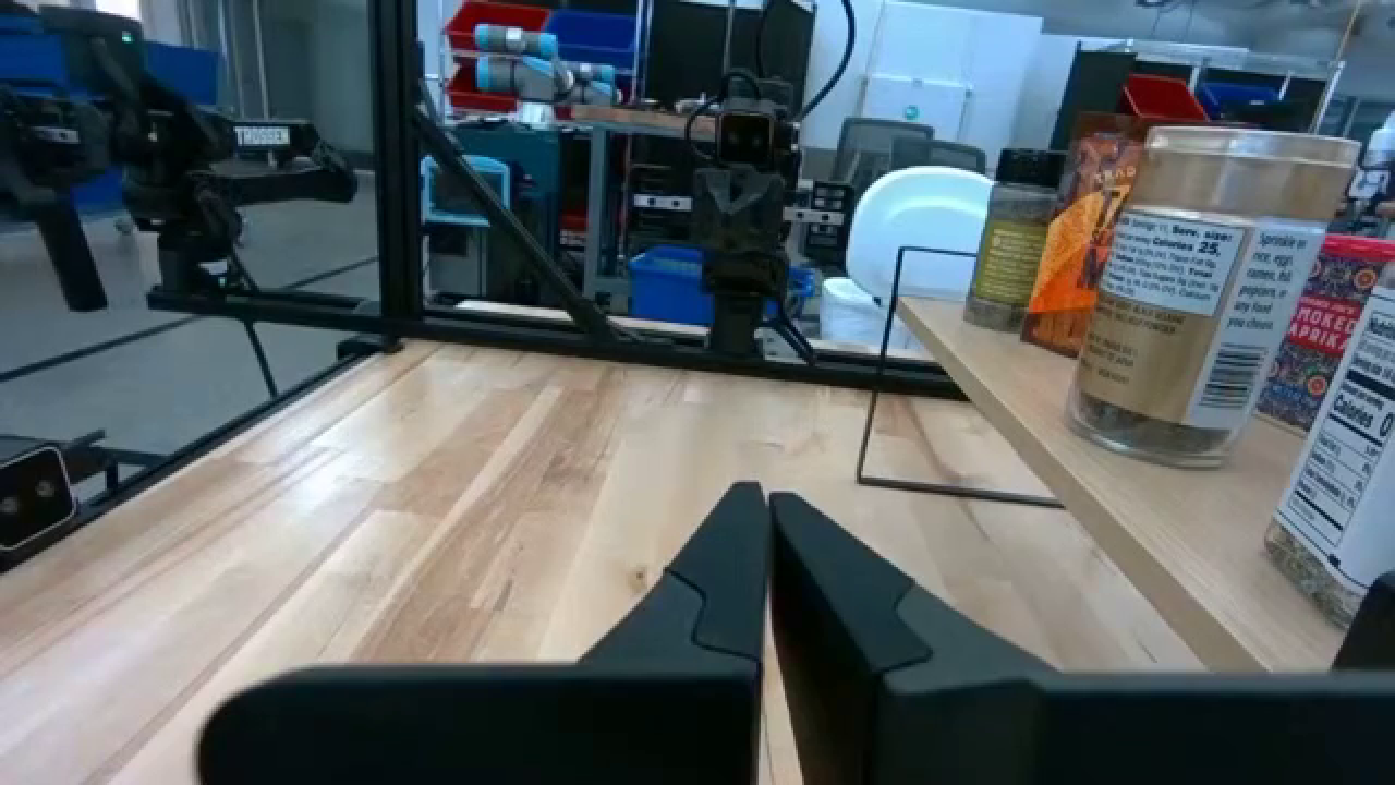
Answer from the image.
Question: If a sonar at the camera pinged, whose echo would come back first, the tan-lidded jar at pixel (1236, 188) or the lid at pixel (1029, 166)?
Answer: the tan-lidded jar

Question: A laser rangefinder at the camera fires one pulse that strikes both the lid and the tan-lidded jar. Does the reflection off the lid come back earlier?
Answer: no

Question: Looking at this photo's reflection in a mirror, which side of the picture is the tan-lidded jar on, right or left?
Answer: left

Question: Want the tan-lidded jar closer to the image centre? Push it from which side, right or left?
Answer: right

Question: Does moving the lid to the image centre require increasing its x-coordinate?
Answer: no

